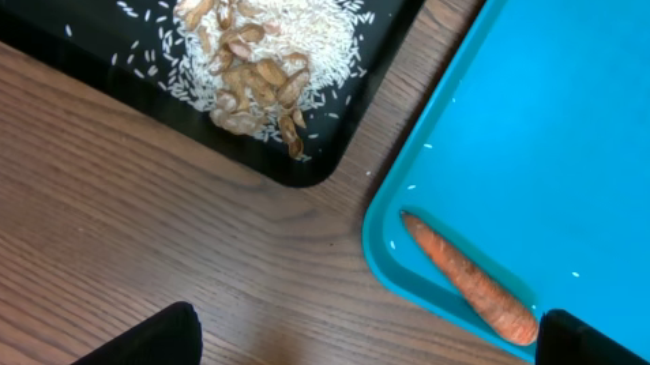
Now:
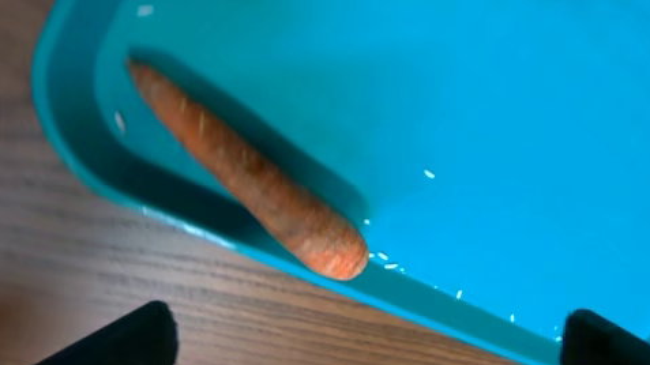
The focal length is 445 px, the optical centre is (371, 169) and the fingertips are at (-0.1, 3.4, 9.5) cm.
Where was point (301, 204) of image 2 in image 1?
[497, 293]
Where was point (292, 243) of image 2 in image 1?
[492, 317]
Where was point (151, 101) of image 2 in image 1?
[414, 234]
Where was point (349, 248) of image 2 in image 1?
[527, 322]
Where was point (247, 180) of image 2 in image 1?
[466, 277]
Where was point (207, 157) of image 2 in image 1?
[445, 264]
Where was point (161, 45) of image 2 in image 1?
[418, 204]
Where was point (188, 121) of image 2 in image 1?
[434, 245]
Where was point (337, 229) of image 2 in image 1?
[519, 309]
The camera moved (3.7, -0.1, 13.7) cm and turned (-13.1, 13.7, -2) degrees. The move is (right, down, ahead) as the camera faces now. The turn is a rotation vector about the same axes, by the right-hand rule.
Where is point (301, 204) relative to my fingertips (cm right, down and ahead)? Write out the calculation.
Same point in image 1: (497, 293)
Lens distortion: small
Corrected for the turn = (497, 293) rotated by (13.1, -13.7, 2) degrees = (382, 188)
Parallax in x = 382 - 301 = 81 px
Pixels from centre = 382 - 371 = 11 px
Depth = (focal length × move right - pixels from centre × move ahead) / parallax = (445 × 3.7 - 11 × 13.7) / 81 = (1646.5 - 150.7) / 81 = 1495.8 / 81 = 18.5 cm
Right of the camera = (x - centre x) × depth / focal length = (301 - 371) × 18.5 / 445 = -2.9 cm
Down from the camera = (y - centre y) × depth / focal length = (204 - 169) × 18.5 / 445 = 1.5 cm
From the fingertips = (right, down, depth) - fingertips = (-2.9, 1.5, 18.5) - (-0.1, 3.4, 9.5) = (-2.8, -1.9, 9.0) cm
If I closed now, would that point be between the fingertips? no
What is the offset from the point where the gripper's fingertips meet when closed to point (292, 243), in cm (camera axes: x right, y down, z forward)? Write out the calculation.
Same point in image 1: (492, 317)
Lens distortion: small
Corrected for the turn = (492, 317) rotated by (13.1, -13.7, 2) degrees = (376, 209)
Parallax in x = 376 - 292 = 84 px
Pixels from centre = 376 - 371 = 5 px
Depth = (focal length × move right - pixels from centre × move ahead) / parallax = (445 × 3.7 - 5 × 13.7) / 84 = (1646.5 - 68.5) / 84 = 1578 / 84 = 18.8 cm
Right of the camera = (x - centre x) × depth / focal length = (292 - 371) × 18.8 / 445 = -3.3 cm
Down from the camera = (y - centre y) × depth / focal length = (243 - 169) × 18.8 / 445 = 3.1 cm
From the fingertips = (right, down, depth) - fingertips = (-3.3, 3.1, 18.8) - (-0.1, 3.4, 9.5) = (-3.2, -0.3, 9.3) cm
If I closed now, would that point be between the fingertips? no
